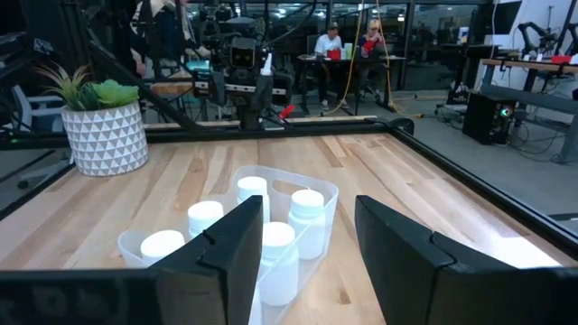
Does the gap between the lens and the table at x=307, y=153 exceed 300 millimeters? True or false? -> true
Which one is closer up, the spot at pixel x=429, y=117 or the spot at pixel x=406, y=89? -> the spot at pixel x=429, y=117
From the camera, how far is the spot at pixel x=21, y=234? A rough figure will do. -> 387 millimeters
